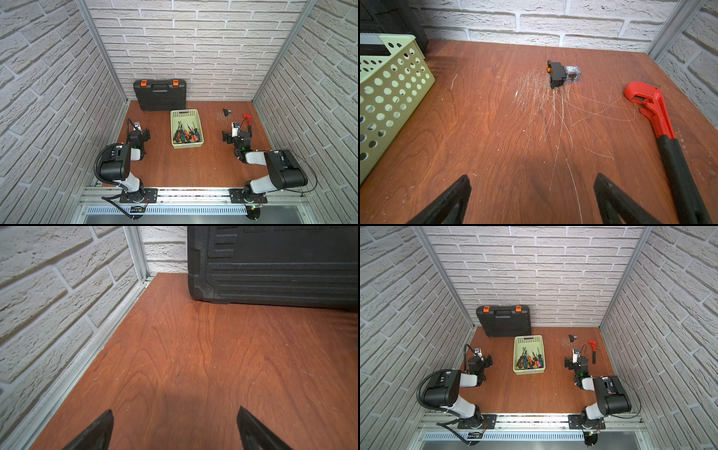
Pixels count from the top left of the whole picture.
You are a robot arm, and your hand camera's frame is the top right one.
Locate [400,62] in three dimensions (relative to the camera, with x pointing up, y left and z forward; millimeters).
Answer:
(69, 206, 197)

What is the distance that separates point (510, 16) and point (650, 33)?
418 mm

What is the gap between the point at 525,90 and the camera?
266 mm

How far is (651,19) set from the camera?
1.145 feet

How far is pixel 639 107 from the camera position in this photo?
0.240 m

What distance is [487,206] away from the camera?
0.474 feet

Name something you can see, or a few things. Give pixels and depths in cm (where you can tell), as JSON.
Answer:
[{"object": "red pipe wrench", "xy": [662, 124], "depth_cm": 19.9}, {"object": "bin", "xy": [389, 93], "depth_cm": 18.2}, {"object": "small black-and-clear relay", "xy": [561, 74]}]

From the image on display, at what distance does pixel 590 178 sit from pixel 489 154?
141mm

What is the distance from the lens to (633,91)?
0.236 metres

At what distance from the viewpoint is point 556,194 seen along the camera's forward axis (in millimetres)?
153

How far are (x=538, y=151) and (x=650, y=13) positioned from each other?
461 mm

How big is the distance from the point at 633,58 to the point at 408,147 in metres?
0.526

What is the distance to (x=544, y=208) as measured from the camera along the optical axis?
0.144m

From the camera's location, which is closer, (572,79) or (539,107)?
(539,107)

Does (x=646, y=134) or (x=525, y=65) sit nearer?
(x=646, y=134)

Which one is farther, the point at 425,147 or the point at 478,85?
the point at 478,85

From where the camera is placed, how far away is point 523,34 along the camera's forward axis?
40.8 cm

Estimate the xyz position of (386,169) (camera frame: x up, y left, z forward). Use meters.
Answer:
(-0.076, 0.195, 0.168)
